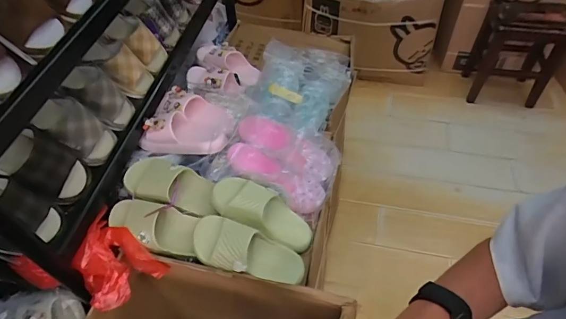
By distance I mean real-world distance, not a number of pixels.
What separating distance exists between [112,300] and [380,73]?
1923 millimetres

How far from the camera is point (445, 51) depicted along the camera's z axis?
2.144 m

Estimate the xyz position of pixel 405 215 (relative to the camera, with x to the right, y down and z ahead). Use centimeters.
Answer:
(55.7, 25.4, 177.4)

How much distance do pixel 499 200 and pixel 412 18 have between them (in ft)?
3.080

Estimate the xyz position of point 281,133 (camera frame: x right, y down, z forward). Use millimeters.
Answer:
(-4, -61, 932)

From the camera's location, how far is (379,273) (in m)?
1.629

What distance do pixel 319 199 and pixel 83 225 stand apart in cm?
49.4

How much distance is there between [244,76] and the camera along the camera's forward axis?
1.230 metres

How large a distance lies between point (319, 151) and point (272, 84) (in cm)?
21.7

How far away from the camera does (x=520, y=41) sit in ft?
6.061

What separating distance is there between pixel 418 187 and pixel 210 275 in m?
1.340

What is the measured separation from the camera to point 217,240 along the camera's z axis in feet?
2.539

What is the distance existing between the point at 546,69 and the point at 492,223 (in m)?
0.925

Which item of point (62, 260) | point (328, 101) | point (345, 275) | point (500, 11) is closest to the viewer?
point (62, 260)

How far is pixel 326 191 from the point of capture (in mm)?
903

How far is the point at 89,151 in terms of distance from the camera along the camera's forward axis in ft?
2.662

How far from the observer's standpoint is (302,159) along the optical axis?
910 millimetres

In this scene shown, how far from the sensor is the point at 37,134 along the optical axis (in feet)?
2.367

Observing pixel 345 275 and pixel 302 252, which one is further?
pixel 345 275

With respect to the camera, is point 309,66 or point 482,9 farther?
point 482,9

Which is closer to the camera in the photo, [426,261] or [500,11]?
[426,261]

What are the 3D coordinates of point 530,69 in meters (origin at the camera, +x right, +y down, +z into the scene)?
(1.279, -0.466, 2.024)

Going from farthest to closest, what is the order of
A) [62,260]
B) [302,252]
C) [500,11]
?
[500,11] > [302,252] > [62,260]
